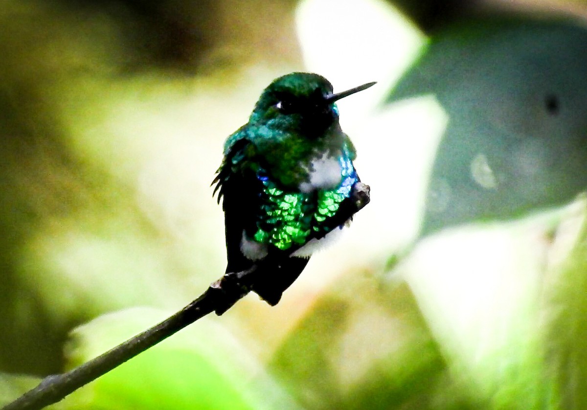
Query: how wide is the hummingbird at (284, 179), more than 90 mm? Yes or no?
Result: No.
